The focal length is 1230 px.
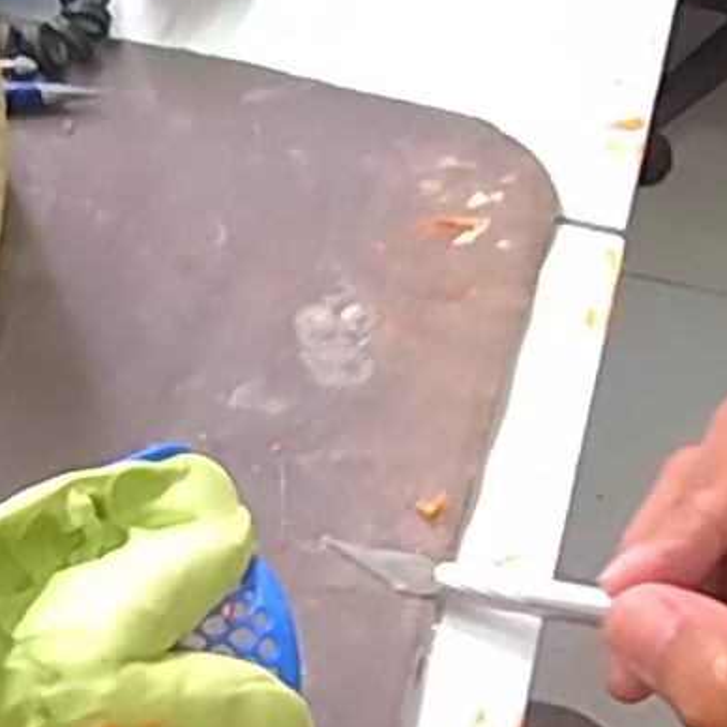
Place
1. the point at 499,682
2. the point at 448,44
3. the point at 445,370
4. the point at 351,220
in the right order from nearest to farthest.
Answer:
1. the point at 499,682
2. the point at 445,370
3. the point at 351,220
4. the point at 448,44

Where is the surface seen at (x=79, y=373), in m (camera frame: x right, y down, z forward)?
(-0.068, 0.002, 0.293)

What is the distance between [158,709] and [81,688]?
11 millimetres

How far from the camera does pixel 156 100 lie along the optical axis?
35.9 centimetres

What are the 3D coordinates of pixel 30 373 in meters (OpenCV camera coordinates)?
(-0.080, 0.002, 0.292)

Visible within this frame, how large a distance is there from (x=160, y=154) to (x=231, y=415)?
0.316 feet

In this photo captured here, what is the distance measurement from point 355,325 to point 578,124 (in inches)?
4.19

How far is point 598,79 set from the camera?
0.372 m

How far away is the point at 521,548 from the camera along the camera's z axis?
0.271 metres

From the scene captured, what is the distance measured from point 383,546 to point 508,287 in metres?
0.083

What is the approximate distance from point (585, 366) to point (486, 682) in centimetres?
8.8

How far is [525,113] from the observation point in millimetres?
373

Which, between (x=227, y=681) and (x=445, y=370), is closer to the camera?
(x=227, y=681)

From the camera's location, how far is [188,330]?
11.97 inches

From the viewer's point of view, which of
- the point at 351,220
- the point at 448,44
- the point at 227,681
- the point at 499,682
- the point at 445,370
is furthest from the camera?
the point at 448,44

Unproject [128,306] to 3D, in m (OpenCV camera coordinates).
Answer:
(-0.059, -0.014, 0.308)

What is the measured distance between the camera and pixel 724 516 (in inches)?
9.41

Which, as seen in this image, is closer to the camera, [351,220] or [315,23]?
[351,220]

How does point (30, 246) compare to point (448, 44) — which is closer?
point (30, 246)

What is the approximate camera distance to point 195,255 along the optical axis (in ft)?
1.050

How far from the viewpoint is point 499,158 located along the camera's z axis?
1.133 ft

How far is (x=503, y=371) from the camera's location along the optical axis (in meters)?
0.299

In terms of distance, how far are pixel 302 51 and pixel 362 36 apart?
0.067 feet
